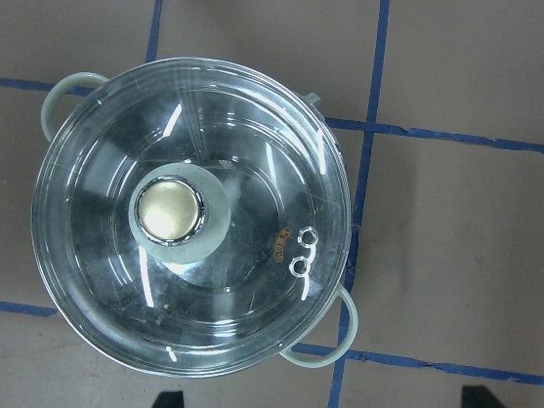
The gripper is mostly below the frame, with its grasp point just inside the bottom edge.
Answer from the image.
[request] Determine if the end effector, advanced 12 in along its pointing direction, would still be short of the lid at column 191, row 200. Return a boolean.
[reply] False
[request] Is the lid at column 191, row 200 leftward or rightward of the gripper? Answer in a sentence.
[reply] Relative to the end effector, the lid at column 191, row 200 falls on the left.
